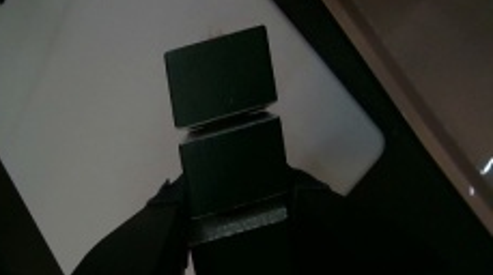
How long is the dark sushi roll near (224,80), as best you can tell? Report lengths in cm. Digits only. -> 3.2
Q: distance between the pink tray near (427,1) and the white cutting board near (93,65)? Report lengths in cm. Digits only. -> 25.8
